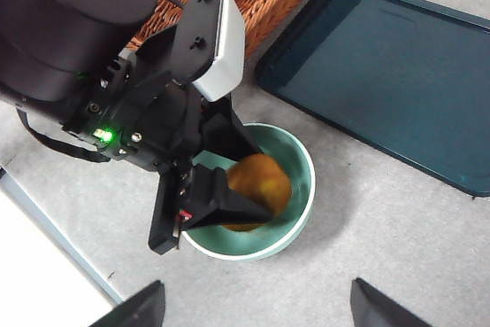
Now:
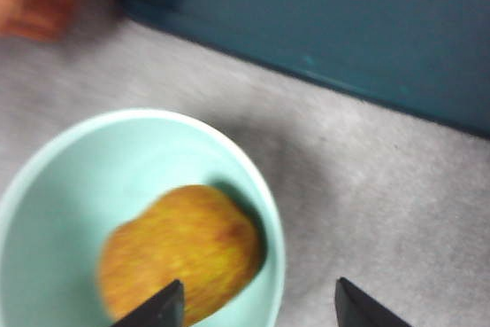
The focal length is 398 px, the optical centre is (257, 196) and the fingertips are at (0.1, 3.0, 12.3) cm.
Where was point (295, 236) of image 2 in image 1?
[323, 210]
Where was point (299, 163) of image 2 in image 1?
[333, 173]
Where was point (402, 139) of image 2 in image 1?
[392, 171]
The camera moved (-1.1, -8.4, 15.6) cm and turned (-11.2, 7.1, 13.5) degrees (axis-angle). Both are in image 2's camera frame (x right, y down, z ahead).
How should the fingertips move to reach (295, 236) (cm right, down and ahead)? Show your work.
In image 1: (323, 210)
Lens distortion: small
Without the rotation = (323, 210) rotated by (11.2, -7.1, -13.5) degrees = (266, 122)
Disparity in y = 122 - 236 = -114 px
Pixels from centre = 122 - 196 = -74 px
Depth = (focal length * move down - pixels from centre * move ahead) / disparity = (398 * (-8.4) - (-74) * 15.6) / (-114) = (-3343.2 - (-1154.4)) / (-114) = -2188.8 / (-114) = 19.2 cm
Right of the camera = (x - centre x) * depth / focal length = (295 - 257) * 19.2 / 398 = 1.8 cm
Down from the camera = (y - centre y) * depth / focal length = (236 - 196) * 19.2 / 398 = 1.9 cm
From the fingertips = (right, down, depth) - fingertips = (1.8, 1.9, 19.2) - (0.1, 3.0, 12.3) = (1.7, -1.1, 6.9) cm
Would closing now pinch that exact spot? no
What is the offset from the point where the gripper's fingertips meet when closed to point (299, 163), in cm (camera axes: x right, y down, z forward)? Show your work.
In image 1: (333, 173)
Lens distortion: small
Without the rotation = (333, 173) rotated by (11.2, -7.1, -13.5) degrees = (268, 83)
Disparity in y = 83 - 163 = -80 px
Pixels from centre = 83 - 196 = -113 px
Depth = (focal length * move down - pixels from centre * move ahead) / disparity = (398 * (-8.4) - (-113) * 15.6) / (-80) = (-3343.2 - (-1762.8)) / (-80) = -1580.4 / (-80) = 19.8 cm
Right of the camera = (x - centre x) * depth / focal length = (299 - 257) * 19.8 / 398 = 2.1 cm
Down from the camera = (y - centre y) * depth / focal length = (163 - 196) * 19.8 / 398 = -1.6 cm
From the fingertips = (right, down, depth) - fingertips = (2.1, -1.6, 19.8) - (0.1, 3.0, 12.3) = (2.0, -4.6, 7.5) cm
Would closing now pinch that exact spot? no
